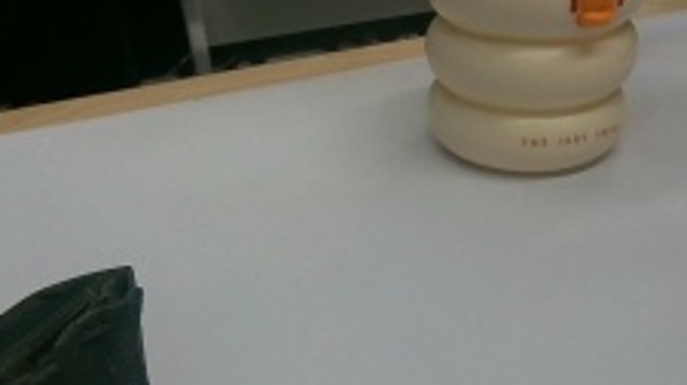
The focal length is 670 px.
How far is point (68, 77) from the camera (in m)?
1.637
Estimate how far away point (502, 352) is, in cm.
22.8
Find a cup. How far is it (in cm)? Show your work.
Pixel: (538, 50)
Edges: (425, 47), (636, 47)
Span in pixels = 636 - 425 = 211 px
Real span: about 9.7 cm
Depth = focal length * real span / span in pixels = 670 * 9.7 / 211 = 30.8 cm
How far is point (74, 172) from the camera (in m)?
0.342
